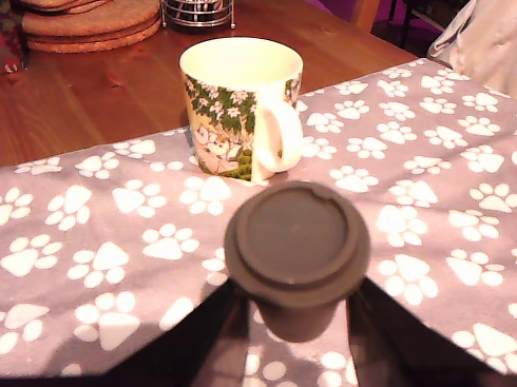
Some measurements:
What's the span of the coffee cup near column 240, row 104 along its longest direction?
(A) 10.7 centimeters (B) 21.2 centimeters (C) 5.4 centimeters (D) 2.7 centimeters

A

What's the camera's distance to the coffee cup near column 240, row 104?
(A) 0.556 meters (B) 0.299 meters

B

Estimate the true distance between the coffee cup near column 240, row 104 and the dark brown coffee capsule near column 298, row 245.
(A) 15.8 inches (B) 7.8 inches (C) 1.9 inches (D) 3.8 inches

B

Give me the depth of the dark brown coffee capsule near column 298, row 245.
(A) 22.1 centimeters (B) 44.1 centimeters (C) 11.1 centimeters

C

